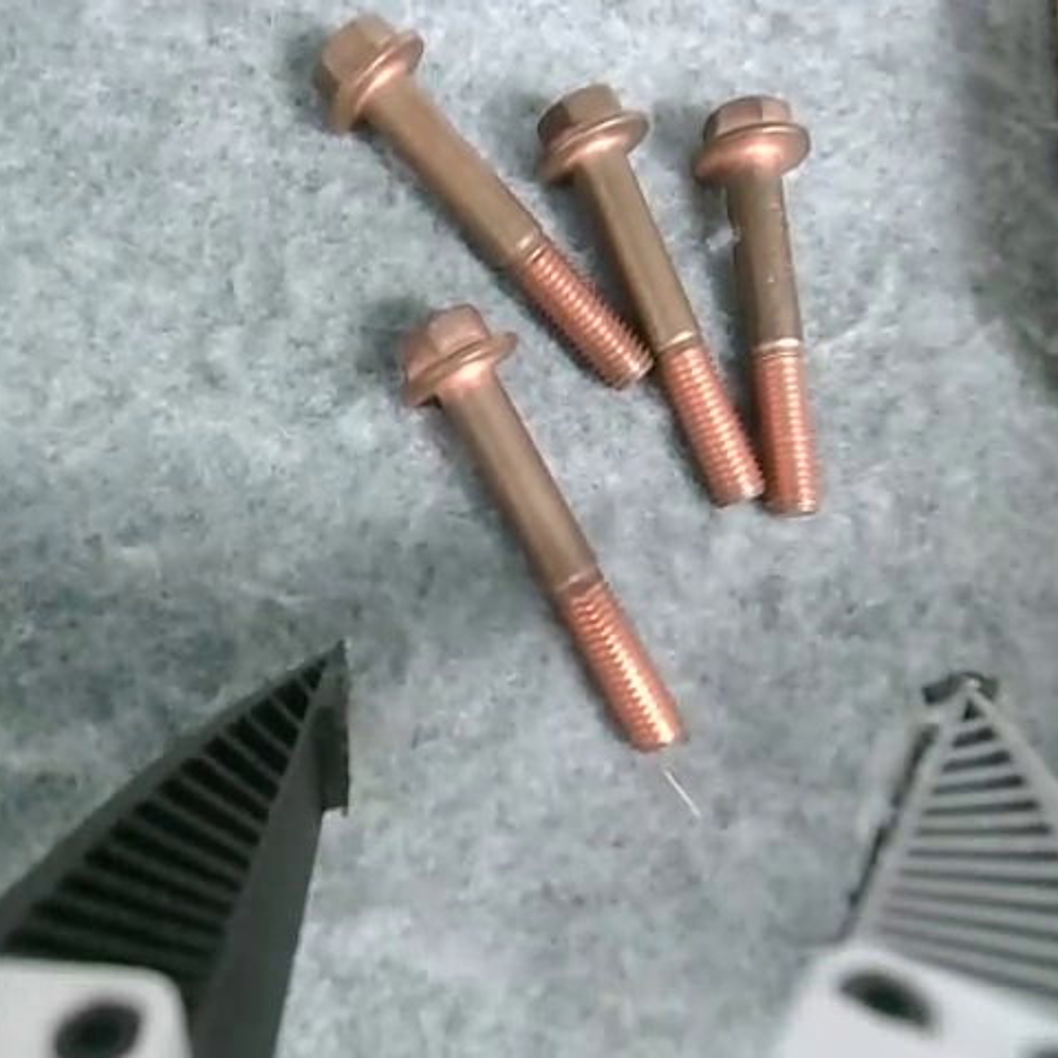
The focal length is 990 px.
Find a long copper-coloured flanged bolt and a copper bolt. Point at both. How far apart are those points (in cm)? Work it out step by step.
Long copper-coloured flanged bolt: at (450, 353), depth ~ 15.4 cm
Copper bolt: at (754, 142), depth ~ 18.0 cm
Difference in the image plane ~ 7.0 cm
Depth difference = 18.0 - 15.4 = 2.6 cm
Total distance = sqrt(difference in the image plane**2 + depth difference**2) = sqrt(7.0**2 + 2.6**2) = 7.5 cm
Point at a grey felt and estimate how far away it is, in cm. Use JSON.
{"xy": [65, 450], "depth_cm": 14.9}
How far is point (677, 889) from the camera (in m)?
0.153
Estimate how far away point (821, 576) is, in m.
0.173
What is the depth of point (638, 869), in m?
0.153
